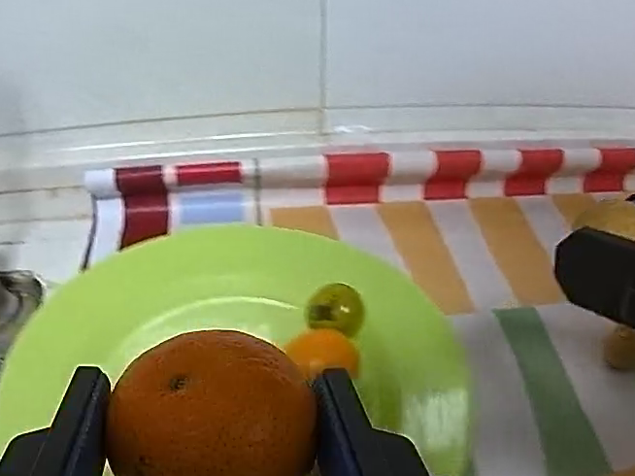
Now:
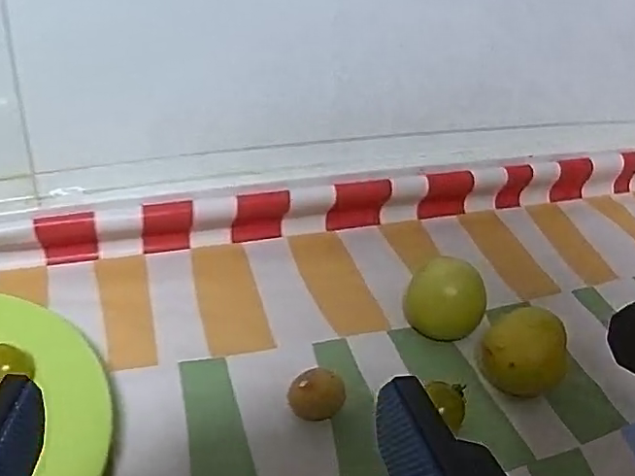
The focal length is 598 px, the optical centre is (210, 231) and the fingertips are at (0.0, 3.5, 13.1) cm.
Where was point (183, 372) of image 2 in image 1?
[500, 319]
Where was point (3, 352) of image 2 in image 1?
[340, 291]
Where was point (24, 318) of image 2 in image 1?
[339, 257]
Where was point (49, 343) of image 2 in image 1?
[372, 285]
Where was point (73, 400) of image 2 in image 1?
[418, 344]
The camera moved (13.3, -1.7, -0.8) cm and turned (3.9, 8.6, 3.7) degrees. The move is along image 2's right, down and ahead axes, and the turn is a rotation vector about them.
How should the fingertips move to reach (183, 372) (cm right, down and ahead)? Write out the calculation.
Match in image 1: (500, 319)
Lens distortion: too large to triangulate
Depth by eye ~ 32.6 cm
Right of the camera ~ -1.5 cm
Down from the camera ~ 7.9 cm
Offset = (right, down, depth) - fingertips = (-1.5, 7.9, 32.6) - (0.0, 3.5, 13.1) = (-1.5, 4.4, 19.5) cm
Is that point where the fingertips would close? no
